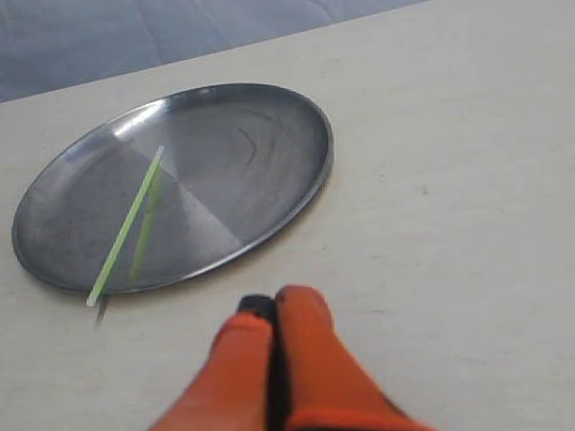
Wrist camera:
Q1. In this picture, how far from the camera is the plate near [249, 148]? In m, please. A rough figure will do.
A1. It's 0.49 metres away.

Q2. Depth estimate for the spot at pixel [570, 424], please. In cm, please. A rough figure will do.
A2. It's 26 centimetres away.

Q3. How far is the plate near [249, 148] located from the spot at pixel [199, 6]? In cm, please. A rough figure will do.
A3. Looks like 34 centimetres.

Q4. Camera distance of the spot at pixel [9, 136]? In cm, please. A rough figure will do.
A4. I'd estimate 64 centimetres.

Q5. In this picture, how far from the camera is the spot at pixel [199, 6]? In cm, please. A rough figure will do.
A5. Depth: 74 centimetres.

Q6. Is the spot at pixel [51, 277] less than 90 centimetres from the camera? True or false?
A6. true

